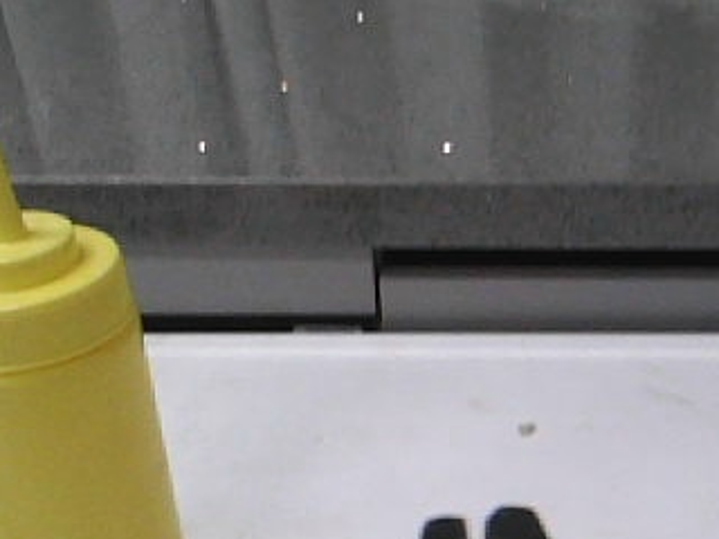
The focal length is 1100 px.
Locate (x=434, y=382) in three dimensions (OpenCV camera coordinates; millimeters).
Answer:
(38, 58, 561)

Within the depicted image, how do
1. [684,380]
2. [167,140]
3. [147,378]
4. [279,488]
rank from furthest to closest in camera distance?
[167,140] > [684,380] > [279,488] > [147,378]

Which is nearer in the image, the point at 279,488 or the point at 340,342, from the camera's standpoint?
the point at 279,488

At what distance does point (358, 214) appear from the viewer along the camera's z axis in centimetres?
57.1

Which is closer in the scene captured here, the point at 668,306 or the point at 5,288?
the point at 5,288

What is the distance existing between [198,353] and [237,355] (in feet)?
0.071

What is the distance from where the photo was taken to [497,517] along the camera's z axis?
4.22 inches

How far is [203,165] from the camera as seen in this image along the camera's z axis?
59.7 cm

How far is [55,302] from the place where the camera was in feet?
1.054

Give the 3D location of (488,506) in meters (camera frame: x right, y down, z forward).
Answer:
(0.055, 0.102, 0.472)

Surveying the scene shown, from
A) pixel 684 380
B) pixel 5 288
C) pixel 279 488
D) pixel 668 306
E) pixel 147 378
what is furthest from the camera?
pixel 668 306

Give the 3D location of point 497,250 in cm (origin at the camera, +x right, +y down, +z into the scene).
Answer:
(7.6, -1.1, 60.2)

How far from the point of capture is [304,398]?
55.9 cm

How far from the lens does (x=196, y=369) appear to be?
1.949 feet

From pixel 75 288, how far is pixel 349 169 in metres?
0.271

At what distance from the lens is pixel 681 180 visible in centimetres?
53.8

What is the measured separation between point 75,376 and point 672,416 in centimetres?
30.0

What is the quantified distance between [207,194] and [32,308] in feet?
0.870

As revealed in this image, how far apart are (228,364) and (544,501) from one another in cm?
19.9

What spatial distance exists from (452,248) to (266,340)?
0.114m

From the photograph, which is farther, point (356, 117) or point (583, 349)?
point (356, 117)

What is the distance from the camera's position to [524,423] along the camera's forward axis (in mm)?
524

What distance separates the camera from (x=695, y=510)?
456 millimetres
